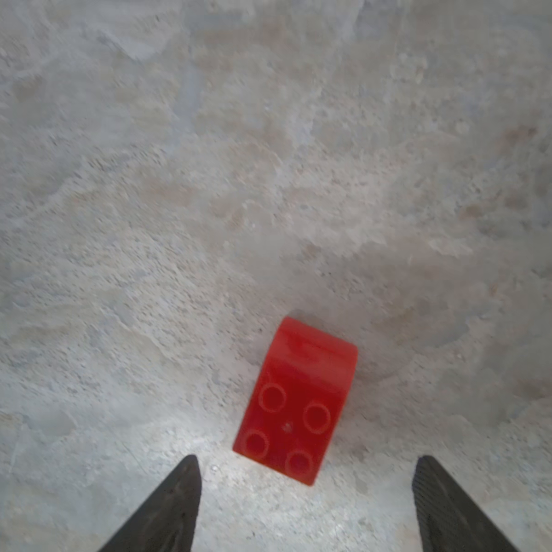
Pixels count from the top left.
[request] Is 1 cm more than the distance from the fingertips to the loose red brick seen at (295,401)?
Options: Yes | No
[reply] No
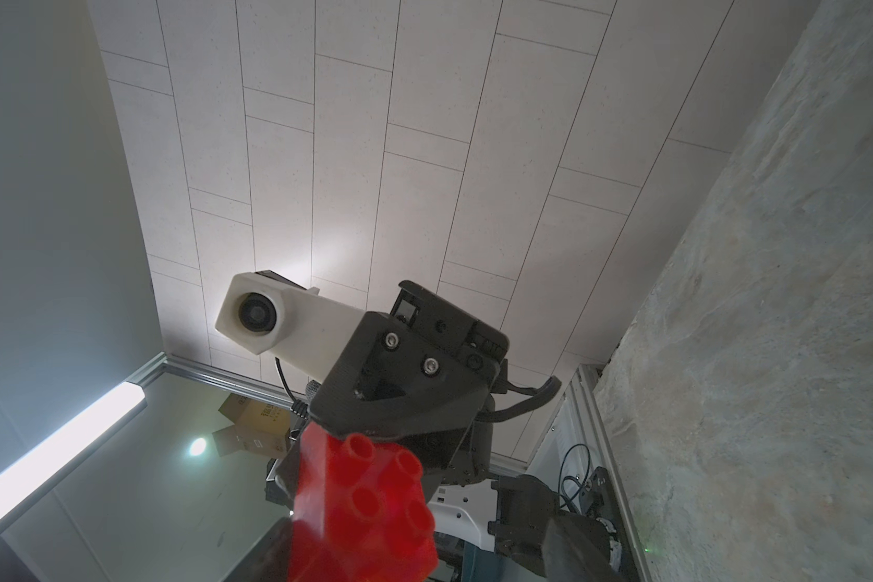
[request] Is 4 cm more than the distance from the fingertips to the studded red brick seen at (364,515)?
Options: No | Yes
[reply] Yes
